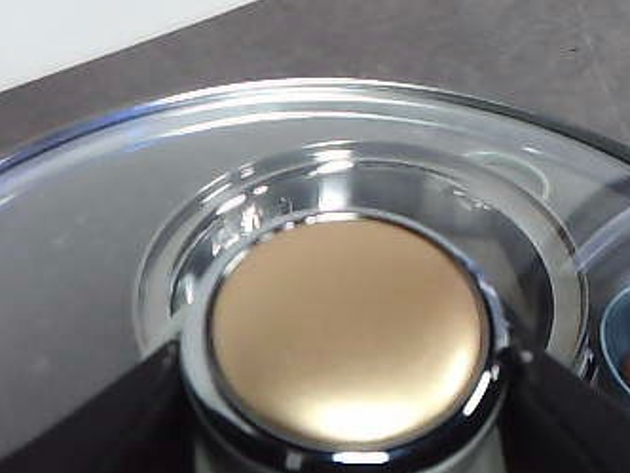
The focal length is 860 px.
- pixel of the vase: Not in this picture
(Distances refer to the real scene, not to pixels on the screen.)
- direct distance the point at (x=29, y=268)–the point at (x=509, y=407): 122 mm
